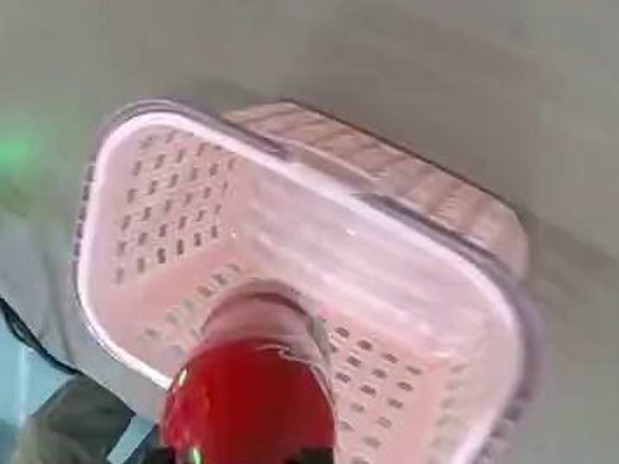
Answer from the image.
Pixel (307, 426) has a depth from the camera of 0.16m.
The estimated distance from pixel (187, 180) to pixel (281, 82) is 0.11m.
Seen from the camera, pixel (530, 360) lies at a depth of 0.35m.
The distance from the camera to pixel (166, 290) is 0.53m.
